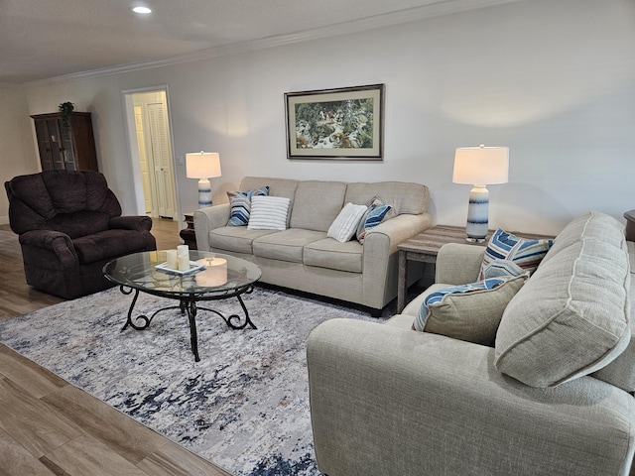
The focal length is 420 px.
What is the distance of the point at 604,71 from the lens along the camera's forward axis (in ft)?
9.37

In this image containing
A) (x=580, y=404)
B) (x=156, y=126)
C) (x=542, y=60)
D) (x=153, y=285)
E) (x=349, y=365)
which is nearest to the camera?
(x=580, y=404)

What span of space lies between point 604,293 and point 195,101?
4889 millimetres

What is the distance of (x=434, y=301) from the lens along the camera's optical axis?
1343 mm

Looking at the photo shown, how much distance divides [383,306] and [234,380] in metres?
1.29

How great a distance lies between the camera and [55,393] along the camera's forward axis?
228 cm

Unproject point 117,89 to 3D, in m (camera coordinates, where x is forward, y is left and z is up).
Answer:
(5.85, 2.77, 2.05)

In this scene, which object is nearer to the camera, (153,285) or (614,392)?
(614,392)

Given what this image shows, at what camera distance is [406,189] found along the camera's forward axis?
11.9 feet

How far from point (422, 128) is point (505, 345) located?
2.83 metres

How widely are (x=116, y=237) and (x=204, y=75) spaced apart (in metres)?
2.21

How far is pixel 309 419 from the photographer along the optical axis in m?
2.03

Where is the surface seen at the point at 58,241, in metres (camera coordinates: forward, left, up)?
(3.51, 2.15, -0.03)

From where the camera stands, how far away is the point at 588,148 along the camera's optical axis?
2.98 m

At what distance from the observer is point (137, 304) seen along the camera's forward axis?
11.4 feet

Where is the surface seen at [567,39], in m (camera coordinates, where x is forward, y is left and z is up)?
(2.94, -1.73, 1.38)

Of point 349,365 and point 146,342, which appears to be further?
point 146,342

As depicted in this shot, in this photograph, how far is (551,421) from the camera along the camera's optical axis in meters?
1.03

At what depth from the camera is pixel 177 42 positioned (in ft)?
14.2

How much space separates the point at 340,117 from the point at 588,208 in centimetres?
220

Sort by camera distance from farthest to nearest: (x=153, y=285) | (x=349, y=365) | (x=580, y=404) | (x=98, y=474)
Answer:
(x=153, y=285) > (x=98, y=474) > (x=349, y=365) > (x=580, y=404)

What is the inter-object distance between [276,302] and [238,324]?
496mm

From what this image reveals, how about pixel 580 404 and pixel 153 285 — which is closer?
pixel 580 404
